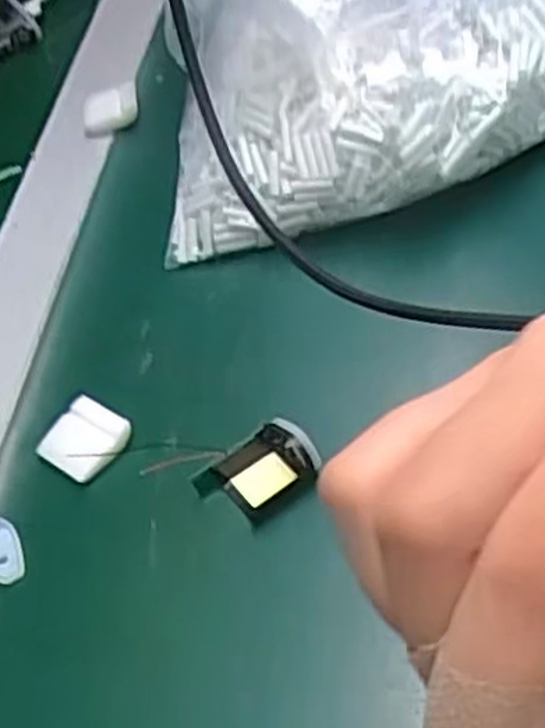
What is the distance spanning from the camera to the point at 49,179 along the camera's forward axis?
0.596m

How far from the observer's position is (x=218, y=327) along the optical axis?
0.497 m

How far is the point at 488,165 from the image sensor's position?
50.5 cm

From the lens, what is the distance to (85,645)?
373mm

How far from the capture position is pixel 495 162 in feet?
1.665

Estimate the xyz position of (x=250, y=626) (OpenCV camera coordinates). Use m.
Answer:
(-0.010, 0.112, 0.360)

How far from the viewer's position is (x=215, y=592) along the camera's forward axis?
37.6 centimetres

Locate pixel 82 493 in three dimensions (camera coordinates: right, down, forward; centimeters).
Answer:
(-8.8, 6.4, 42.7)

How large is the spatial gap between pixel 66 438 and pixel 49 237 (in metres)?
0.177

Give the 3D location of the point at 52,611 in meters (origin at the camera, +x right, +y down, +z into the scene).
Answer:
(-0.095, 0.110, 0.386)

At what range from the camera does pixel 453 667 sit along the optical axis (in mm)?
110

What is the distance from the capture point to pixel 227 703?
1.112ft

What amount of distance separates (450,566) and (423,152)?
0.385 meters

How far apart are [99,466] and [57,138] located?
26.1 centimetres

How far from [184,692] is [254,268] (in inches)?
9.72

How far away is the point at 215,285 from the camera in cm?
51.2
